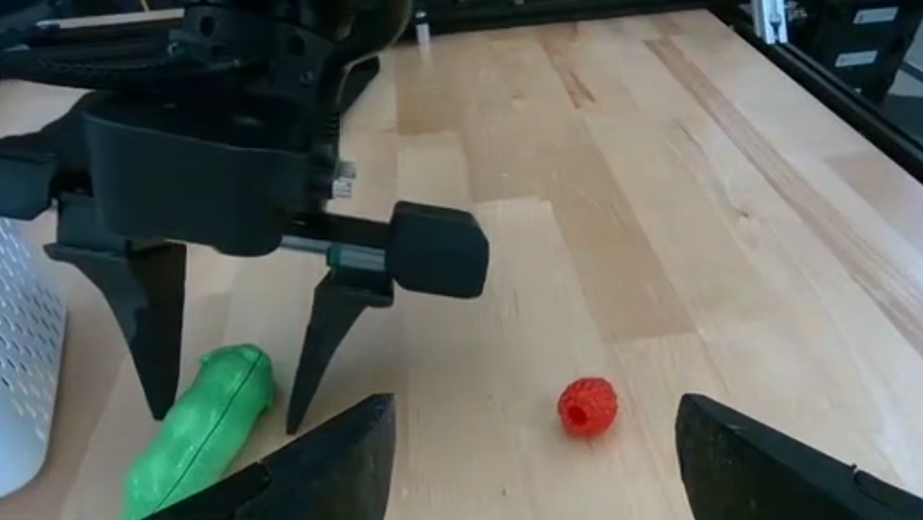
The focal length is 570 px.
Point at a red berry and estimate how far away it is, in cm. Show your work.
Location: (585, 404)
Endpoints: (559, 407), (617, 407)
Span in pixels = 617 - 559 = 58 px
Real span ≈ 2.3 cm
Depth = focal length · real span / span in pixels = 570 · 2.3 / 58 = 22.6 cm
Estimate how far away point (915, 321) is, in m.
0.274
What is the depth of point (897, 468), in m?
0.221
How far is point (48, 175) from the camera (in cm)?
19.3
